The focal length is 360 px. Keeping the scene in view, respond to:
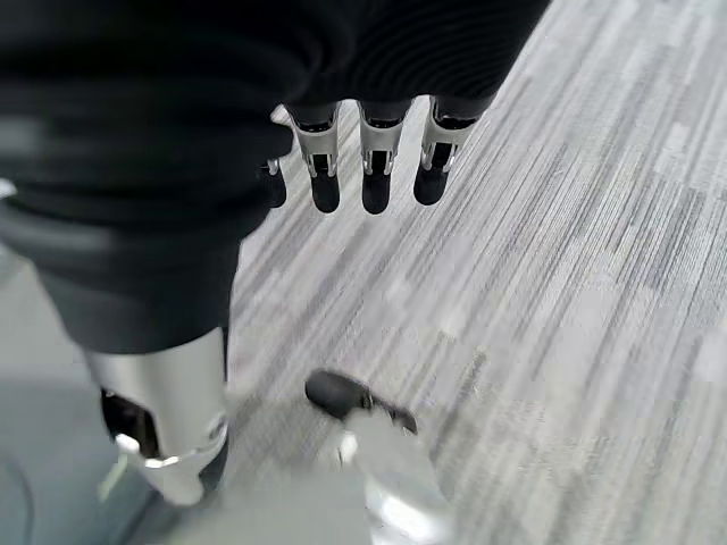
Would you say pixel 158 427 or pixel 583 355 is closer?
pixel 158 427

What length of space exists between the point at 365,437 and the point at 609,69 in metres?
0.821

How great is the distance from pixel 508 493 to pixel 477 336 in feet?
0.740

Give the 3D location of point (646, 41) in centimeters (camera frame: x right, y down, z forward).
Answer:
(59.8, -49.1, 69.6)

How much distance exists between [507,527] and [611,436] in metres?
0.201

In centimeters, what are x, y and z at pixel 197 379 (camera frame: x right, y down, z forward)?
(-2.5, 1.5, 6.1)

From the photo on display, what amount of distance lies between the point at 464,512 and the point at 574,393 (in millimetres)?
241

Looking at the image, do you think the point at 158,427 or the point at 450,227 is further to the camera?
the point at 450,227

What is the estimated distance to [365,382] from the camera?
0.572 m

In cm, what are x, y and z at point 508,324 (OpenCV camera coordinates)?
(26.3, 5.6, 57.7)

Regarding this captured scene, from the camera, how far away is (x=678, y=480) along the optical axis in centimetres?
49.5

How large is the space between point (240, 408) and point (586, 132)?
2.552 feet

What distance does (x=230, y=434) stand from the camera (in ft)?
1.853

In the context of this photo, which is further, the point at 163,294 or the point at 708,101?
the point at 708,101

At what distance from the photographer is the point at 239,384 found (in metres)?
0.587

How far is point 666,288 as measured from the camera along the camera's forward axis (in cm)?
57.2

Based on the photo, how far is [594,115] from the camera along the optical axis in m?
0.661

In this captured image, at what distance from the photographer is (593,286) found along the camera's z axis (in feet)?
1.907

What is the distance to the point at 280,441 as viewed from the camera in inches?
21.91

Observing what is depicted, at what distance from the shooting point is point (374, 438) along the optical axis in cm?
36.0

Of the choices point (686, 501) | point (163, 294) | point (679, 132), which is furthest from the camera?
point (679, 132)

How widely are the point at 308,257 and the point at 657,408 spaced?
0.587 m

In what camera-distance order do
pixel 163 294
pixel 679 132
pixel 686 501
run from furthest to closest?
pixel 679 132, pixel 686 501, pixel 163 294
